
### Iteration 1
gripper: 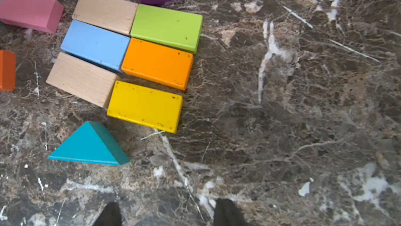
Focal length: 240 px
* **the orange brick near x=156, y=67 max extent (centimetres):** 5.8

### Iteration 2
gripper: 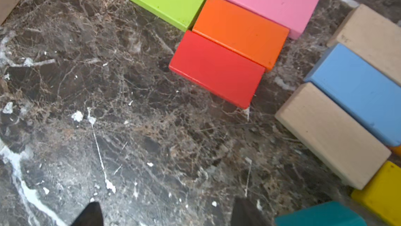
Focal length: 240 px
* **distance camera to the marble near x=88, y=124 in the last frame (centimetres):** 18.6
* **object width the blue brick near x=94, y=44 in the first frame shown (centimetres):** 3.0
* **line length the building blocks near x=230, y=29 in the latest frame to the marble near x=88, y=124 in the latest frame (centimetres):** 12.7
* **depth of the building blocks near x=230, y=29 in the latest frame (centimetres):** 16.5
